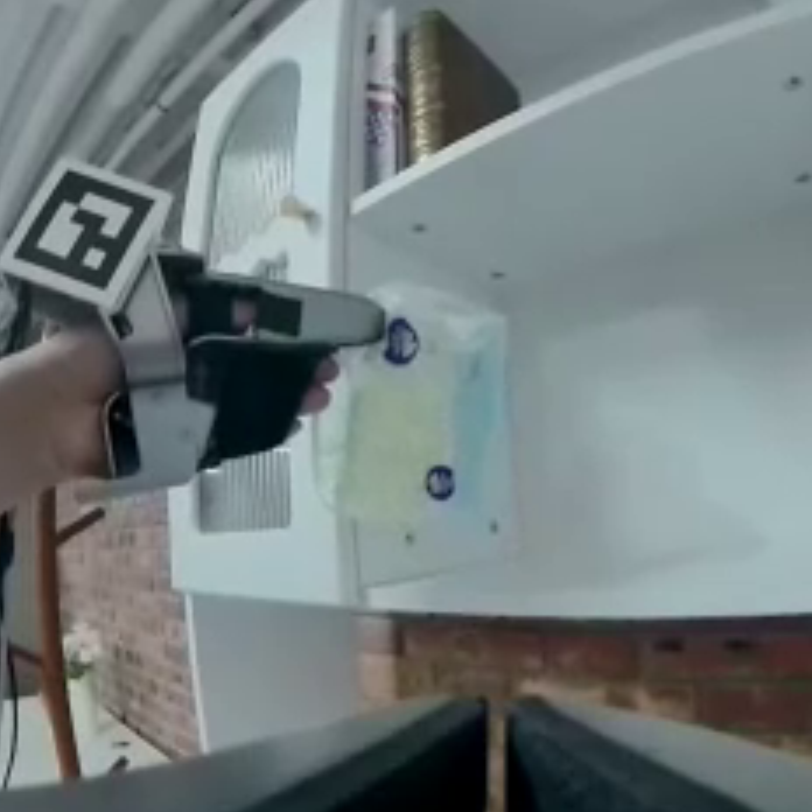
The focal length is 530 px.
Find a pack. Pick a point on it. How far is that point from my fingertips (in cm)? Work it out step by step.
Where the fingertips would meet: at (455, 686), depth ≈ 10.7 cm
Pack: at (425, 418), depth ≈ 32.3 cm
Forward = object depth - fingertip depth = 32.3 - 10.7 = 21.6 cm
Right of the fingertips ≈ -3.2 cm
Down from the fingertips ≈ -6.6 cm
Straight-line distance = √(forward² + right² + down²) = √(21.6² + (-3.2)² + (-6.6)²) = 22.8 cm
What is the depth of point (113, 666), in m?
1.449
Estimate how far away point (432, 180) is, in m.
0.387
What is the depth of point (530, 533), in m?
0.570
